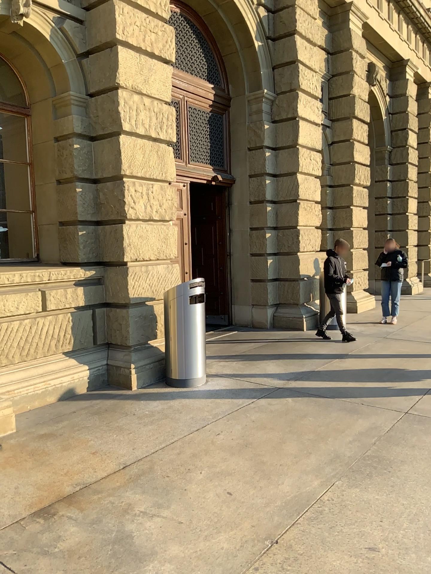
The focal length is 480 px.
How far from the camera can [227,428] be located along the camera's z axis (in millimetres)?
4266

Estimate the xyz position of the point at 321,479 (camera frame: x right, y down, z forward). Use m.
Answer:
(0.74, 1.38, 3.30)

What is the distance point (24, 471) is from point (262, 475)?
5.77 feet

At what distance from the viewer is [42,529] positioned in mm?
2809

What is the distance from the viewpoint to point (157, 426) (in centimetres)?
437

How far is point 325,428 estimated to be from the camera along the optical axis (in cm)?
420

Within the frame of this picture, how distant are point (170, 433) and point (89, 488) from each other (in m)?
1.07

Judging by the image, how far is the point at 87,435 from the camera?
4.17 m

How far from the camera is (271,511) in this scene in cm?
292

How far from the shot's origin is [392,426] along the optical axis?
4.18 metres

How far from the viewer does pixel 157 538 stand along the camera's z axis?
2686 mm

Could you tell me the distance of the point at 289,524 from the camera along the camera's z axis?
2.79m

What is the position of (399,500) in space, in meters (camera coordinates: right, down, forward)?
(1.17, 1.39, 3.03)

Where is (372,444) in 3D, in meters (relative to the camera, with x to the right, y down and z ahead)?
(1.27, 1.32, 3.84)
